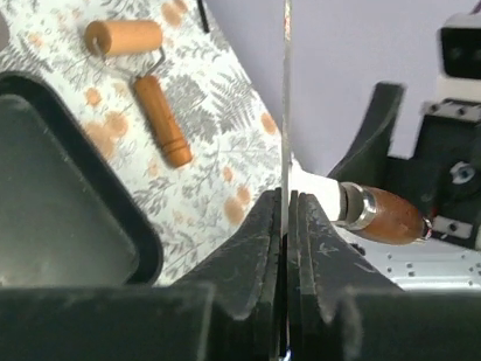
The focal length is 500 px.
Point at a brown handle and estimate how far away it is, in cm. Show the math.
Position in the image: (146, 87)
Endpoints: (141, 77), (182, 163)
Span in the image = sqrt((182 - 141)**2 + (163 - 77)**2) = 95 px
Physical span ~ 11.7 cm
Distance = focal length * physical span / span in the image = 500 * 11.7 / 95 = 61.6 cm
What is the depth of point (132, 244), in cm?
51.9
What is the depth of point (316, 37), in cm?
82.8
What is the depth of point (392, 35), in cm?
78.7
